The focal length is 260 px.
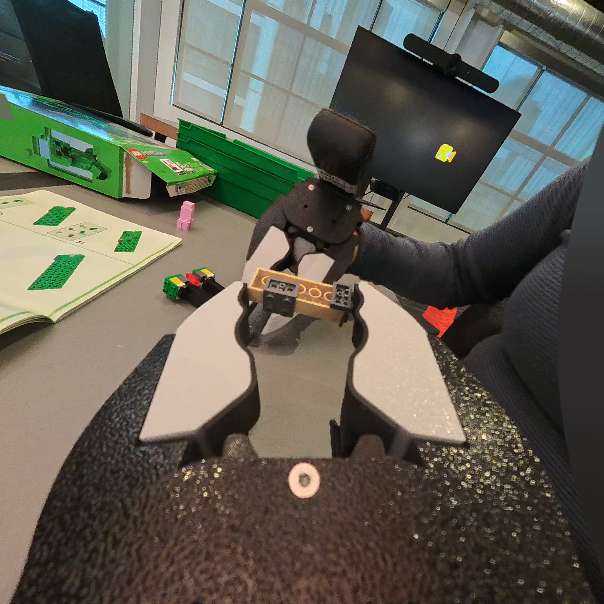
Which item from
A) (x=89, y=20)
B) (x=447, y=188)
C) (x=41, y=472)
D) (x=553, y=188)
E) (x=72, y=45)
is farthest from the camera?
(x=447, y=188)

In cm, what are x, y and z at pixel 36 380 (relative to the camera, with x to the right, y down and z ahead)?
(-15.1, 4.4, 14.6)

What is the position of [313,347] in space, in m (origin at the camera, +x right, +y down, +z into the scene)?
(0.012, 0.047, 0.267)

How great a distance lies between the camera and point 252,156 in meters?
0.535

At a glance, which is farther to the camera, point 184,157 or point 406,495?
point 184,157

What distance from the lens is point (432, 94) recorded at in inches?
90.06

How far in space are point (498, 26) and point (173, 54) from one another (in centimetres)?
382.3

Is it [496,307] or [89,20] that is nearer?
[496,307]

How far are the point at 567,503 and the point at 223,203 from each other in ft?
2.211

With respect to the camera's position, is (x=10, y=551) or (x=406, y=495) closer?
(x=406, y=495)

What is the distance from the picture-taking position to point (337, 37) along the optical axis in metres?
3.140

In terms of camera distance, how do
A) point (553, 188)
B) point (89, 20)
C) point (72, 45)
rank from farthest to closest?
point (89, 20) → point (72, 45) → point (553, 188)

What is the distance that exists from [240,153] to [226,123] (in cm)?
390.8

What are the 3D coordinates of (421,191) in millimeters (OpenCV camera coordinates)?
(1238, -1143, 2648)

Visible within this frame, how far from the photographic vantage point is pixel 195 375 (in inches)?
2.98

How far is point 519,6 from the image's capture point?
2.444 meters

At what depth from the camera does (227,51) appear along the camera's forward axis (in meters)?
3.258

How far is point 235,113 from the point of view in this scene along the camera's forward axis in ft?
11.686

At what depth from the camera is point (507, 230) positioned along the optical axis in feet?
1.057

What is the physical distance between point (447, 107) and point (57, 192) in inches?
119.52

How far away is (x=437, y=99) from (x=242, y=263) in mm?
2922

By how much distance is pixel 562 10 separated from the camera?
2381mm

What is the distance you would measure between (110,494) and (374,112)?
3005mm
